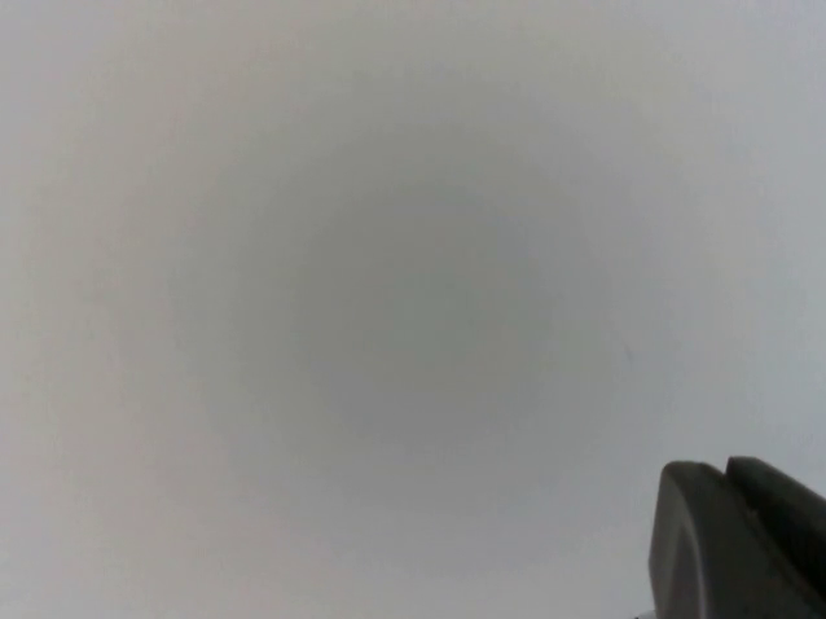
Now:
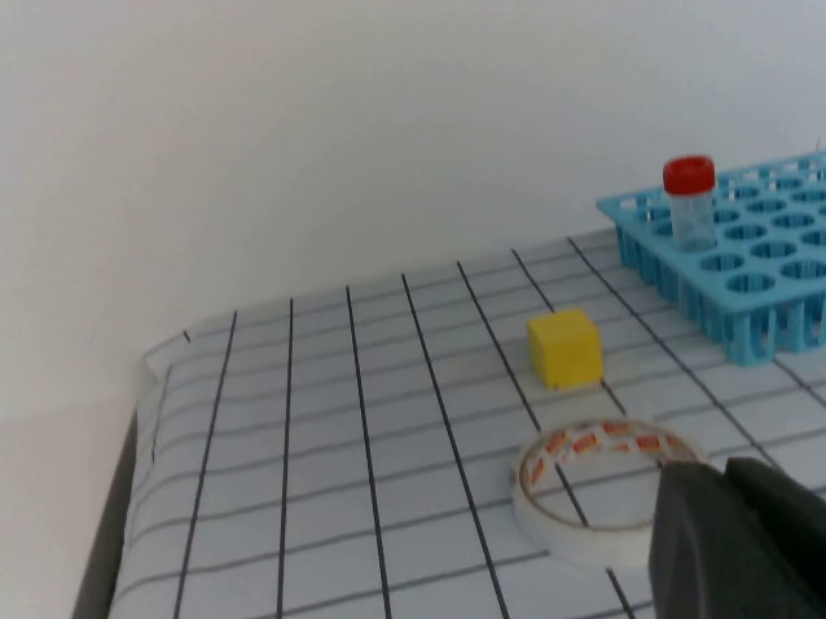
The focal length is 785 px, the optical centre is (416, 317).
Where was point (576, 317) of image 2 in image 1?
out of view
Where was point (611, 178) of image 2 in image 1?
hidden
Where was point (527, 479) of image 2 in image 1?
out of view
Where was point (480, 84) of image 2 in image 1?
[522, 501]
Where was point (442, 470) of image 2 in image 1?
out of view
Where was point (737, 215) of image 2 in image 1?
out of view
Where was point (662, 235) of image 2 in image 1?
out of view
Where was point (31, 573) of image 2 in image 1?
out of view
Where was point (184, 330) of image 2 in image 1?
out of view
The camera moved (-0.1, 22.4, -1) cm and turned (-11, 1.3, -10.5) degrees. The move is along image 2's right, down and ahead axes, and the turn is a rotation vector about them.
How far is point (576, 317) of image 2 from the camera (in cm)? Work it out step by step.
In image 1: out of view, so can't triangulate
Depth ≈ 50.3 cm
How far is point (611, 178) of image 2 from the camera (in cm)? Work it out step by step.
In image 1: hidden, so can't triangulate
Depth ≈ 68.7 cm
